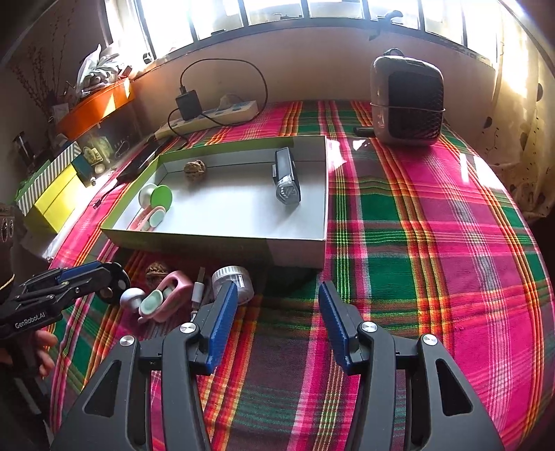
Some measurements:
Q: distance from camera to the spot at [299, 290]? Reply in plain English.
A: Measured from the camera, the spot at [299, 290] is 148 mm away.
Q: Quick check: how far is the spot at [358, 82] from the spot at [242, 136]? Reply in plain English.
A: The spot at [358, 82] and the spot at [242, 136] are 314 mm apart.
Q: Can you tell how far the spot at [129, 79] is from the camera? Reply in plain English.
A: From where the picture was taken, the spot at [129, 79] is about 384 mm away.
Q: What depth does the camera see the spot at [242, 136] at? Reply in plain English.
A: Along the camera's viewing axis, the spot at [242, 136] is 340 mm out.
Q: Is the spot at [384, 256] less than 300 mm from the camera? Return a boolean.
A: True
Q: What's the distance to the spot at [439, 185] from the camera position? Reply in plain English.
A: The distance between the lens and the spot at [439, 185] is 193 mm.
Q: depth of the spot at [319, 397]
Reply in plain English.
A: The z-distance from the camera to the spot at [319, 397] is 98 mm.
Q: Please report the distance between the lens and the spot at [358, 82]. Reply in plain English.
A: From the look of it, the spot at [358, 82] is 382 mm from the camera.
